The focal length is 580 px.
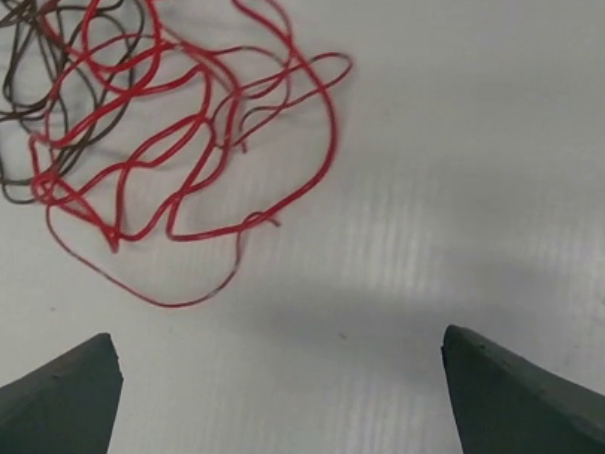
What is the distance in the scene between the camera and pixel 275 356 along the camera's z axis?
0.749 feet

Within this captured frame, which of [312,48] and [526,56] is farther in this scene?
[312,48]

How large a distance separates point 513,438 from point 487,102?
138 millimetres

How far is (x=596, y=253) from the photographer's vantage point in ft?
0.653

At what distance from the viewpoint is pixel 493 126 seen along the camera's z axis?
8.28 inches

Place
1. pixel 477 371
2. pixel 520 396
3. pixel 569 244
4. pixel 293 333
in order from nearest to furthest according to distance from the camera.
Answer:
pixel 520 396 < pixel 477 371 < pixel 569 244 < pixel 293 333

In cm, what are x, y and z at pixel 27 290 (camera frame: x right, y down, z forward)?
(-12.6, 2.9, 26.2)

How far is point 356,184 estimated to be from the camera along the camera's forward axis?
0.223 metres

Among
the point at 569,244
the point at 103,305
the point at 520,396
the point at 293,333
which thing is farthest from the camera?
the point at 103,305

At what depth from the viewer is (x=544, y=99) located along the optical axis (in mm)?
206

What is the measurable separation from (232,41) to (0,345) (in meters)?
0.174

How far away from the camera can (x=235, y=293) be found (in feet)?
0.768

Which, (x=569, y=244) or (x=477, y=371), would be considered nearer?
(x=477, y=371)

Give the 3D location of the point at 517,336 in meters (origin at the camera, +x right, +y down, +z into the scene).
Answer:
(0.076, 0.039, 0.205)

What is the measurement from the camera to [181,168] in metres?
0.243

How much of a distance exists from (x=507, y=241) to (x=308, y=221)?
7.3cm

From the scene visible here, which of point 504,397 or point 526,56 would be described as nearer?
point 504,397

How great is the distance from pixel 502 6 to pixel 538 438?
0.544ft

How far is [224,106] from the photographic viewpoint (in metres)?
0.239

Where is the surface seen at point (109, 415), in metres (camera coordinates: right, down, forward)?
(-0.046, 0.045, 0.135)

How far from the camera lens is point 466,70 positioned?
214mm

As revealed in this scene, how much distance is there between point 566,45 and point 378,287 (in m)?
0.105
